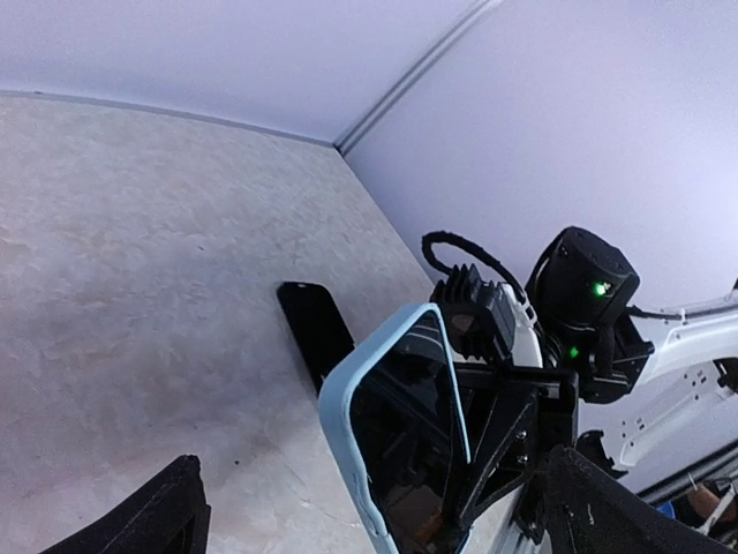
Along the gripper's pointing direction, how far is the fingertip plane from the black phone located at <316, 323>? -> 31.7 centimetres
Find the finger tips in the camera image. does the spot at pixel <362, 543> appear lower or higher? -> lower
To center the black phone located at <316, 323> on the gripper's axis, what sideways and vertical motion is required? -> 5.9 centimetres left, 15.5 centimetres down
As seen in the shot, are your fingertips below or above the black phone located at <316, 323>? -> below
